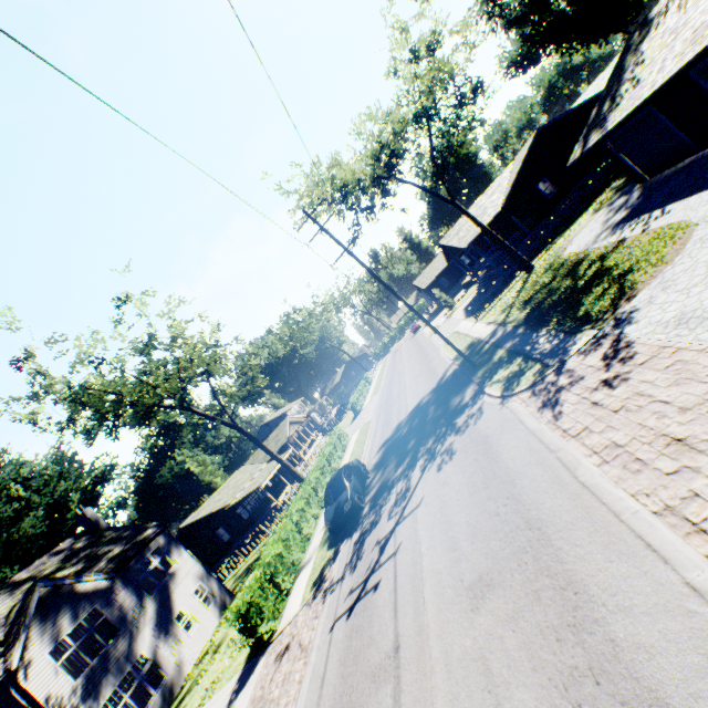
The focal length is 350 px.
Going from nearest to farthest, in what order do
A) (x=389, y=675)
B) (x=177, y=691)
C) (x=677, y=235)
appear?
(x=389, y=675), (x=677, y=235), (x=177, y=691)

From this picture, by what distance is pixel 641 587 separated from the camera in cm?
472

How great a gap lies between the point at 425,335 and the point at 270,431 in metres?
39.7

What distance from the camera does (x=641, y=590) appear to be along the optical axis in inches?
185

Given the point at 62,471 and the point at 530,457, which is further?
the point at 62,471

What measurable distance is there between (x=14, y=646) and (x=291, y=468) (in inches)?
717

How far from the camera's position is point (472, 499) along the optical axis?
9.55 metres

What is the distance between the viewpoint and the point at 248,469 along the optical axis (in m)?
48.3

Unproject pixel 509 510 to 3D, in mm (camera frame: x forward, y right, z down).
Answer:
(8016, 3519, 3544)

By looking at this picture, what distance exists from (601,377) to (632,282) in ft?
15.0

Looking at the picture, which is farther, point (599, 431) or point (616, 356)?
point (616, 356)

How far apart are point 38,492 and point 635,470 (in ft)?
220

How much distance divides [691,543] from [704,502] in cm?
62

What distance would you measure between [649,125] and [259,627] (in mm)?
26847

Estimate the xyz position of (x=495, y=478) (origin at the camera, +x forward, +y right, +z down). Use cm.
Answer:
(944, 376, 332)

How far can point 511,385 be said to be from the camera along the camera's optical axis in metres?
12.8

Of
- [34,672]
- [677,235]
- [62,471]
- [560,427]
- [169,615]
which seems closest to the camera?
[560,427]

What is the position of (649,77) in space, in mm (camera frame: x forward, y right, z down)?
(13844, 11573, -10794)

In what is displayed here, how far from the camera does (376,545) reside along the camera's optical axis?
12.2m

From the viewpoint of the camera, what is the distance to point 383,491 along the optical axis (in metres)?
15.9

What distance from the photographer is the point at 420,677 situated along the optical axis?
21.6 feet

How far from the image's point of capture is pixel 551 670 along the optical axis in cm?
486

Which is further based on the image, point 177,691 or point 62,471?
point 62,471
